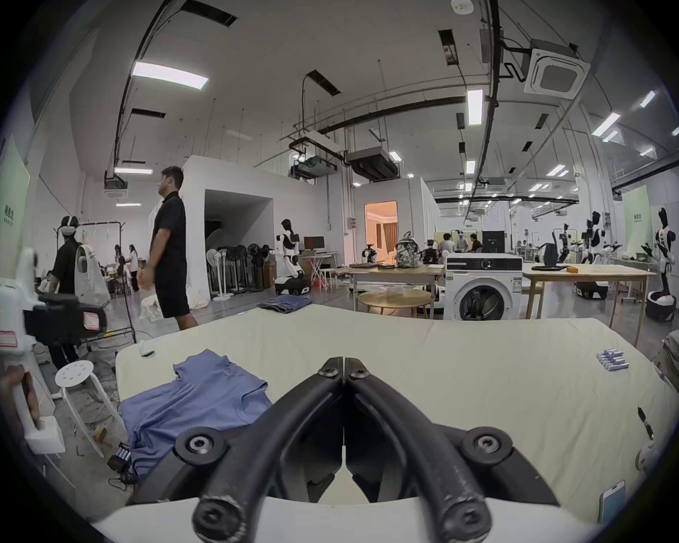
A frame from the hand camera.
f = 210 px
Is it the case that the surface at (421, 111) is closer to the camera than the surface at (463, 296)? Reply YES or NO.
NO
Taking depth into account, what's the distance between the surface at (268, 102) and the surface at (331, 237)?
480 cm
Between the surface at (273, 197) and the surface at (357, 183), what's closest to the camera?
the surface at (273, 197)
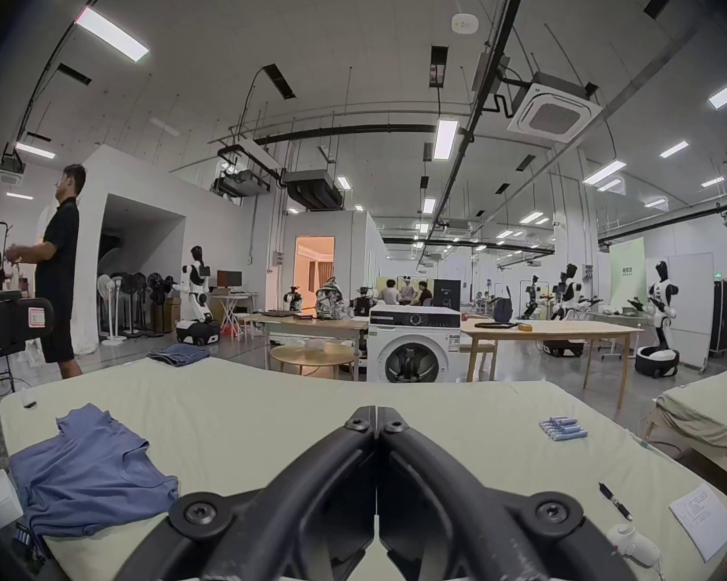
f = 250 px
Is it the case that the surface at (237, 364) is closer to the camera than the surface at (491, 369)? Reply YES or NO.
YES
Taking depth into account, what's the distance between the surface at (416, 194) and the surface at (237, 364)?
880 cm
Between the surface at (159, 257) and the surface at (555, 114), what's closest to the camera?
the surface at (555, 114)
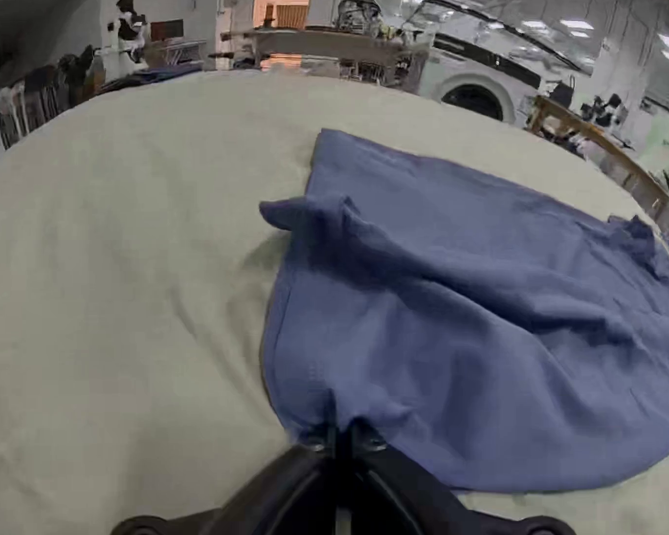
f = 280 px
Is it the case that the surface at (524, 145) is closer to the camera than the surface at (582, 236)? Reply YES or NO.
NO
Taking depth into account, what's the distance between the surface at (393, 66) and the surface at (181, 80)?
115 cm
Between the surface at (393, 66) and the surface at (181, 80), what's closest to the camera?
the surface at (181, 80)
